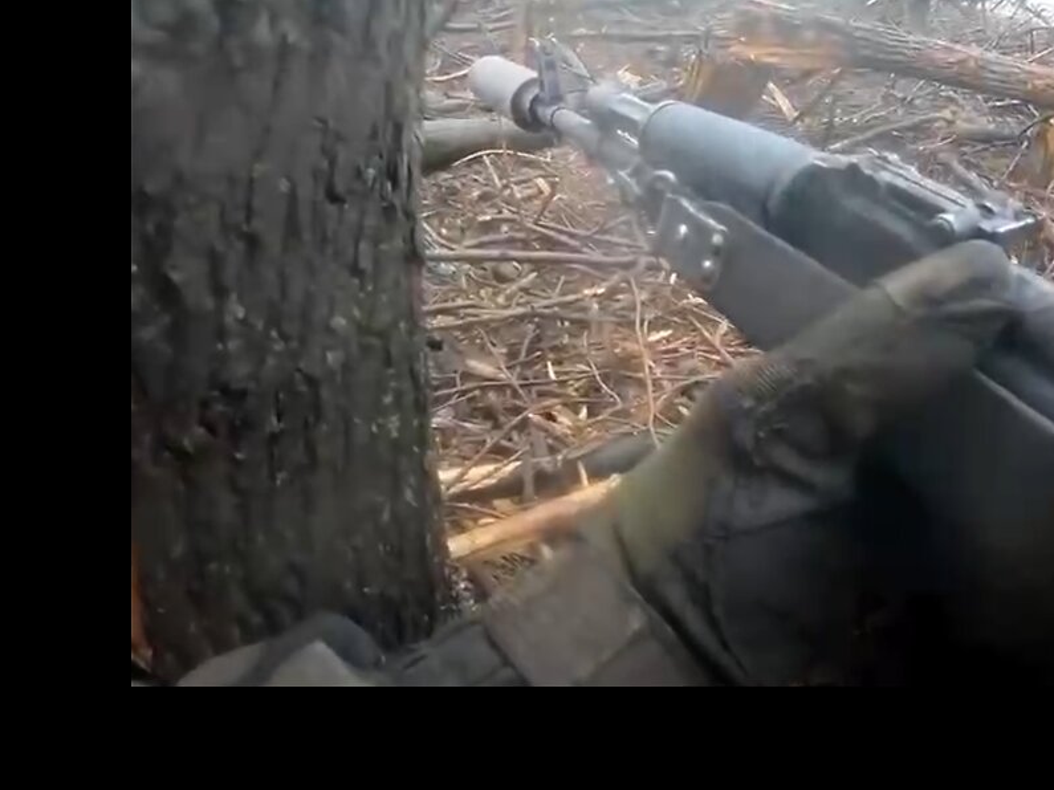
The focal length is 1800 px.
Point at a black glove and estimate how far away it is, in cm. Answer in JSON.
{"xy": [704, 522], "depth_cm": 55.1}
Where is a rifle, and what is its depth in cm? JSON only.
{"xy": [1041, 411], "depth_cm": 56.1}
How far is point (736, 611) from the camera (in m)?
0.559
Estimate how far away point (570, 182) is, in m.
0.614
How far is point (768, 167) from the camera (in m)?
0.606
